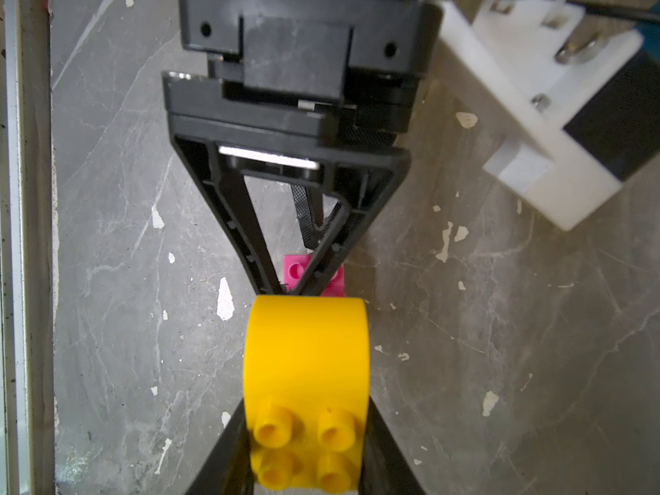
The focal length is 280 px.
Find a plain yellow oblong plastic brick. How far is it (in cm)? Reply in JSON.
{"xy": [307, 343], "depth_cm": 7.6}
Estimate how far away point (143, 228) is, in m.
0.196
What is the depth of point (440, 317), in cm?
18.1
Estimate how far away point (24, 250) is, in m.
0.203
